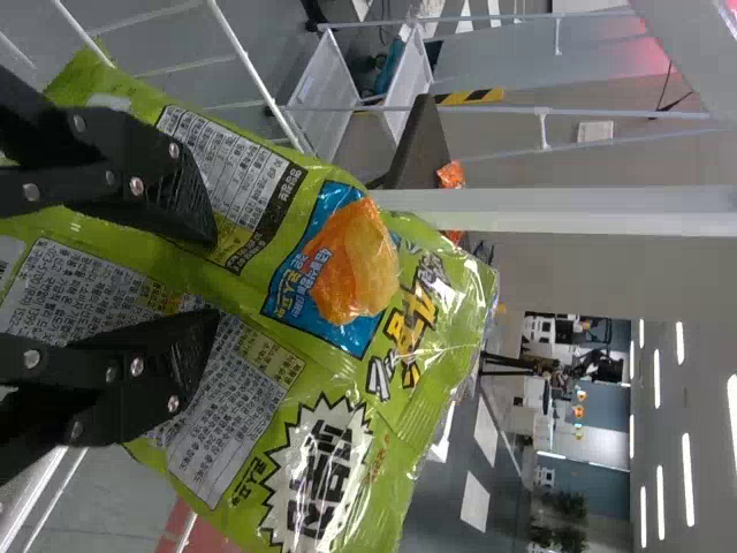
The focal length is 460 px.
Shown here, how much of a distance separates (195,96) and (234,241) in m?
1.608

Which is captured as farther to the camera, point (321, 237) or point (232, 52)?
point (232, 52)

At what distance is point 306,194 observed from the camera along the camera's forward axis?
0.559 ft

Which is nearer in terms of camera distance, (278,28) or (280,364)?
(280,364)

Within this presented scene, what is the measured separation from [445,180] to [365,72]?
1.557 meters

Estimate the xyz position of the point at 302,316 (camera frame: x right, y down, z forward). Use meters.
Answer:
(-0.026, 0.015, 0.166)

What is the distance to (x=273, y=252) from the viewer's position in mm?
169

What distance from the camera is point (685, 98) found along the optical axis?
1.510 meters

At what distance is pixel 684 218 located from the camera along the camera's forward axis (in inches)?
6.84

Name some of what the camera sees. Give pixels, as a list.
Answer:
- green bag (321, 461)

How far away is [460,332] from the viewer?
0.700 feet

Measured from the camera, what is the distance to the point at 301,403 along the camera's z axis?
0.527 ft

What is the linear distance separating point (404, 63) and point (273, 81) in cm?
53.8

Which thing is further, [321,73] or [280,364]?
[321,73]

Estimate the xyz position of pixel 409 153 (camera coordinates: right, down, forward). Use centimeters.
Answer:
(9.2, -31.0, 117.0)

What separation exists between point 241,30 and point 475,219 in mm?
1781

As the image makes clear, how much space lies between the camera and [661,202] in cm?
17.7

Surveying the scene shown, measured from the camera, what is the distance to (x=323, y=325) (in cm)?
16.6
